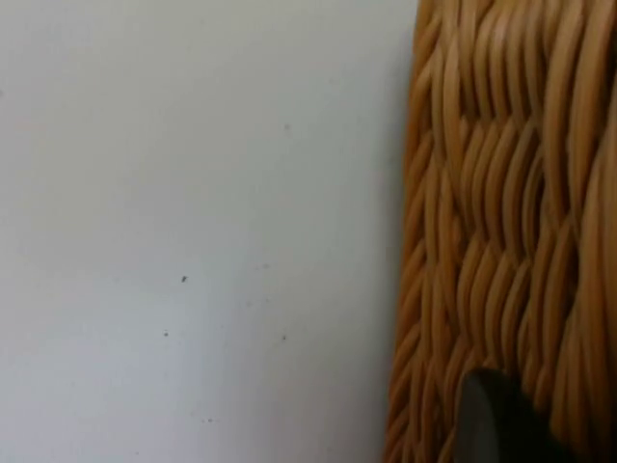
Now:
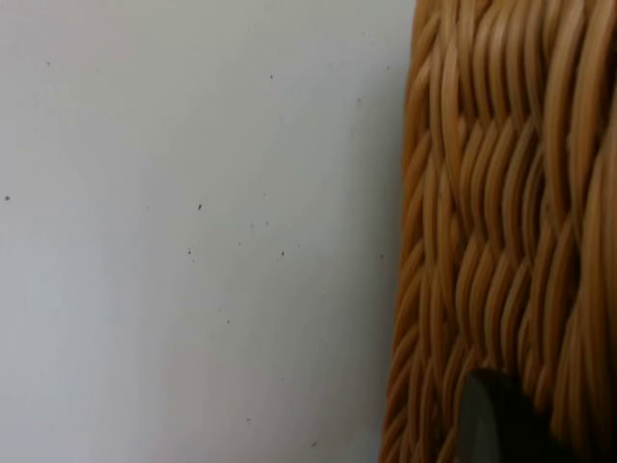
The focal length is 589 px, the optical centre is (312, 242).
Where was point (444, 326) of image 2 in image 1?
moved
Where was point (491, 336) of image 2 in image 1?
moved
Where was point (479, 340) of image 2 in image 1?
moved
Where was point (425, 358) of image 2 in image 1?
moved
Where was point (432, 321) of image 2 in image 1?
moved
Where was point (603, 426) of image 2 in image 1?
on the gripper
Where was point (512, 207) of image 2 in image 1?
moved
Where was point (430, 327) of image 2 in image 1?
moved
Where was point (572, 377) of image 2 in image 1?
on the gripper
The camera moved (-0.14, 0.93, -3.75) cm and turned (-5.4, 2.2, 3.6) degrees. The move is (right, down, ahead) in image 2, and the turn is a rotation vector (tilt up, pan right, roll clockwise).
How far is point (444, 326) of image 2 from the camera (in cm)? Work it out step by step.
Match in image 1: it moved, so can't triangulate
Depth ≈ 14.2 cm
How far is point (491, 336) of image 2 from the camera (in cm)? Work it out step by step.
Match in image 1: it moved, so can't triangulate
Depth ≈ 12.4 cm
